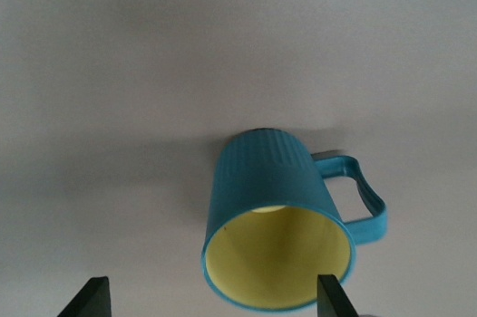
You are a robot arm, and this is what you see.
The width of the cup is 9.6 cm.
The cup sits 17.2 cm from the camera.
